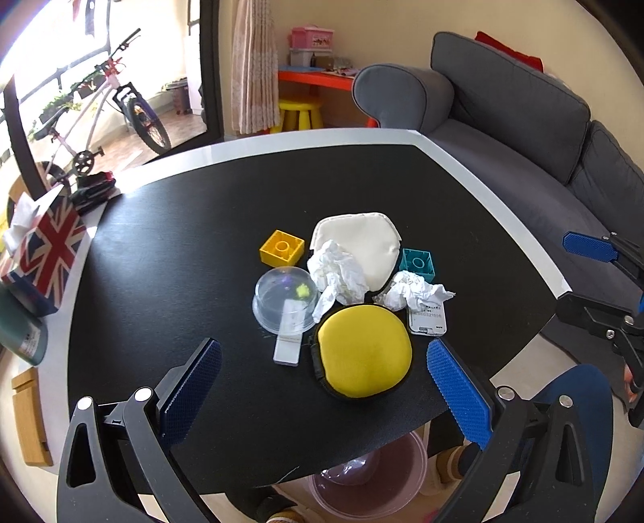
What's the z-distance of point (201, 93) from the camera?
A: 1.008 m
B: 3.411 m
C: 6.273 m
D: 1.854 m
A: 1.008 m
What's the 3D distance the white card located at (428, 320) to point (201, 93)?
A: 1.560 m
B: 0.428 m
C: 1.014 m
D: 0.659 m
A: 1.560 m
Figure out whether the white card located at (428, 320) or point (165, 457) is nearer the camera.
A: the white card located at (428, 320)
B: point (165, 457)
B: point (165, 457)
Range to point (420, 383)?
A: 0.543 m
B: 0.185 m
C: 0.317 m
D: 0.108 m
B: 0.185 m
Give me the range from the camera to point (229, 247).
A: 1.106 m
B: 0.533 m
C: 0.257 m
C: 0.257 m
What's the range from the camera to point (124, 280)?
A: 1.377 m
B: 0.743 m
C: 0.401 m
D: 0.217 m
D: 0.217 m
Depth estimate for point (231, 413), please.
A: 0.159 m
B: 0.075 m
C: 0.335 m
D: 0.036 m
A: 0.159 m
